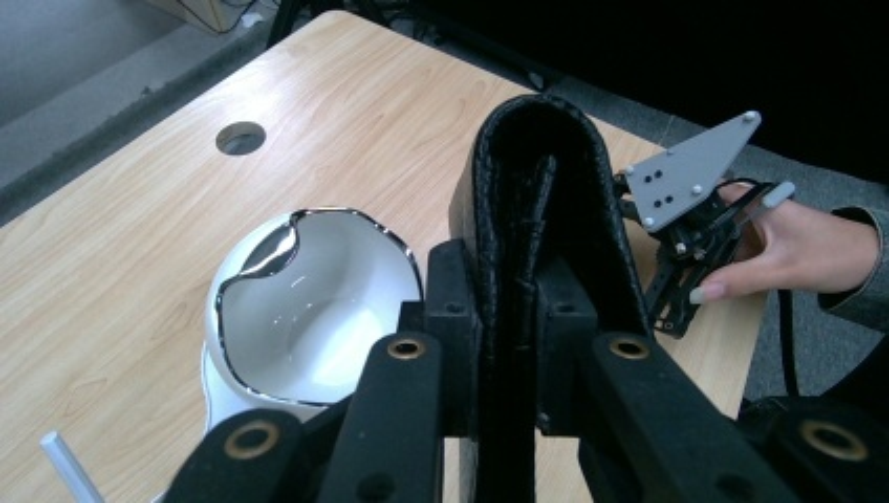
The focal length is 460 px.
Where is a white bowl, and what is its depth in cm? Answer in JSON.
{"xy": [300, 313], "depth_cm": 34.1}
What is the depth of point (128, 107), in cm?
130.6
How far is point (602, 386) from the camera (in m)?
0.068
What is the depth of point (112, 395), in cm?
32.3
